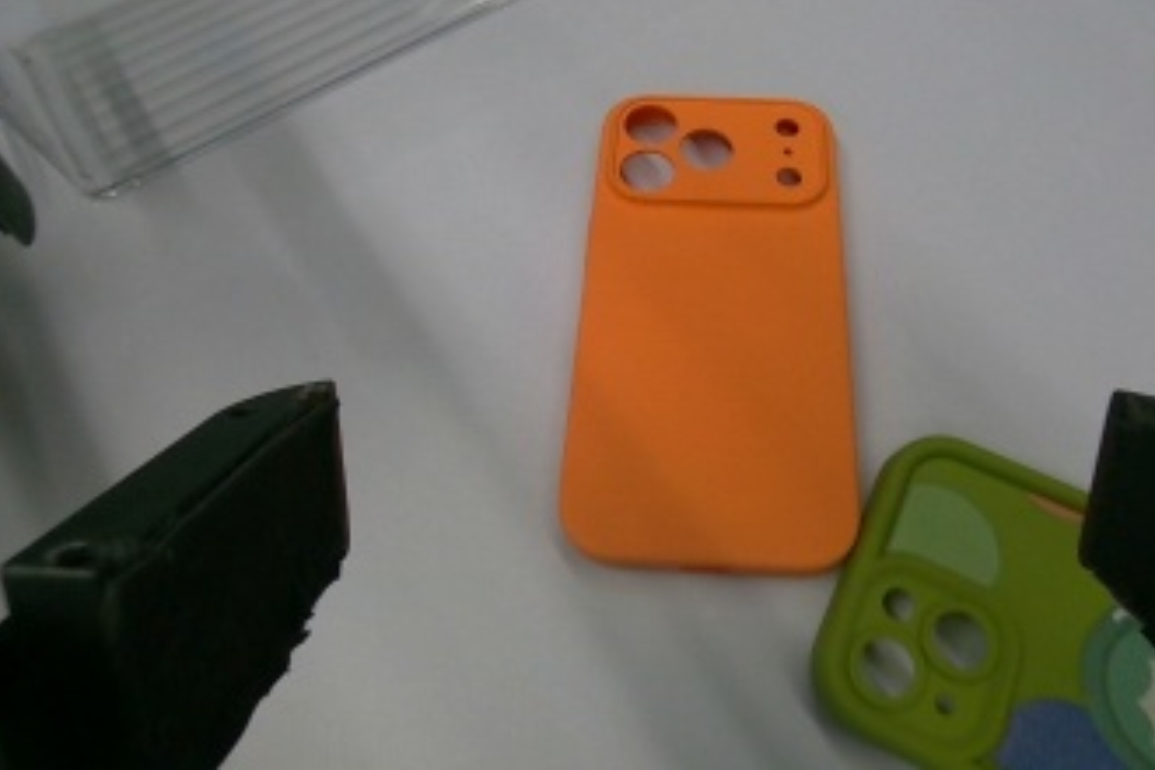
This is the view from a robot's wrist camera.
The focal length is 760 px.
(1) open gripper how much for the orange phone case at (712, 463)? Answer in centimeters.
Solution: 7
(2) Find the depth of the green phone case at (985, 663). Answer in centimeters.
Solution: 17
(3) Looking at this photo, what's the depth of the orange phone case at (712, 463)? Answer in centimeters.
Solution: 20
